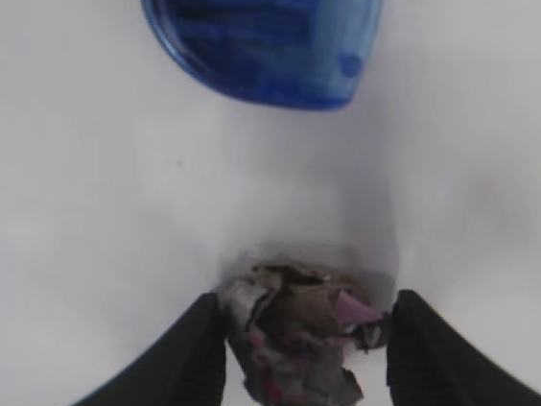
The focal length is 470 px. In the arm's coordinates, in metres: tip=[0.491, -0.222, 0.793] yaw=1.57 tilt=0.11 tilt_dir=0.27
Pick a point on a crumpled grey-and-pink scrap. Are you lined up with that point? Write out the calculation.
Crumpled grey-and-pink scrap: pixel (306, 365)
Spot straight below the gripper: (304, 304)
Offset right in the image ≈ 0.000 m
Offset up in the image ≈ 0.002 m
Image right, in the arm's axes = (cos(yaw), sin(yaw)) = (cos(1.57), sin(1.57)) = (0.001, 1.000)
Image up, in the arm's axes = (-sin(yaw), cos(yaw)) = (-1.000, 0.001)
Move = offset right · image right + offset up · image up = 0.000 · (0.001, 1.000) + 0.002 · (-1.000, 0.001) = (-0.002, 0.000) m
Target = tip + move = (0.491, -0.222) + (-0.002, 0.000) = (0.489, -0.222) m
Distance to move = √((-0.002)² + 0.000²) = 0.002 m
Lined up (within 0.02 m)? 0.002 < 0.02, so yes
